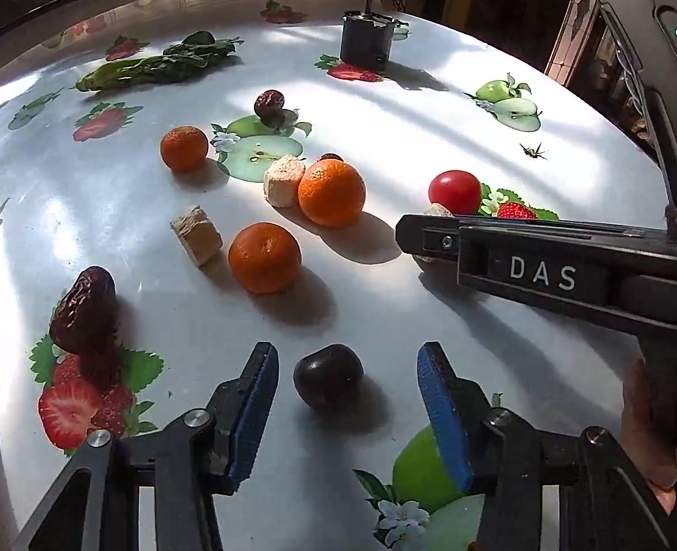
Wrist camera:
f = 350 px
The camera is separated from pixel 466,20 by 94.3 cm.
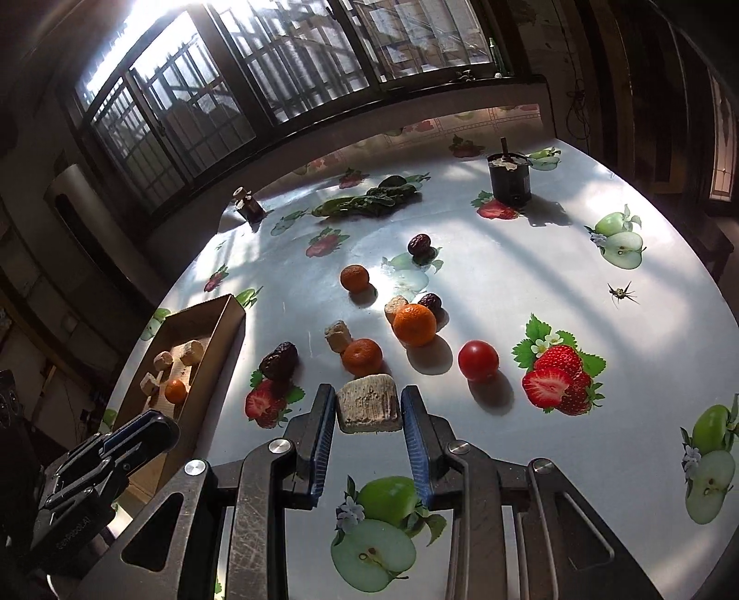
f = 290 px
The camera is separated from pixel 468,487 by 6.1 cm.
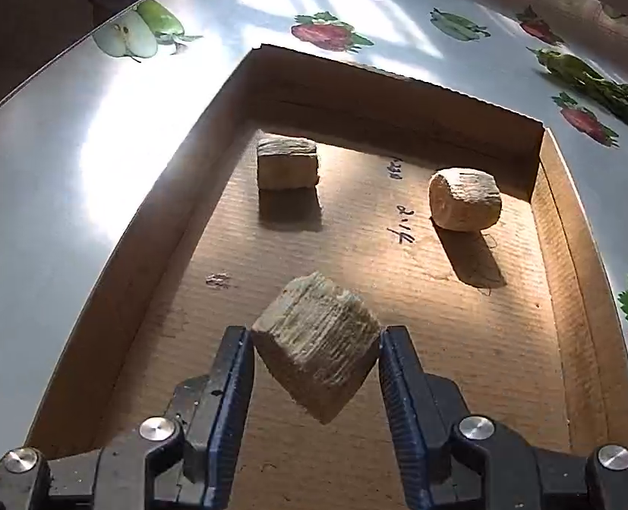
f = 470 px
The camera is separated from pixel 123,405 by 15.5 cm.
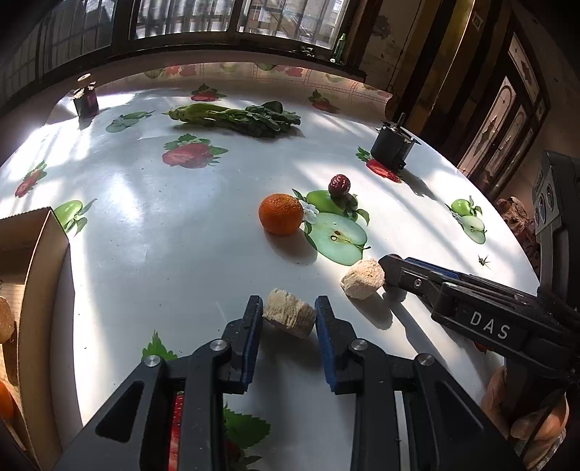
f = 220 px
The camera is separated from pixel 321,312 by 10.4 cm.
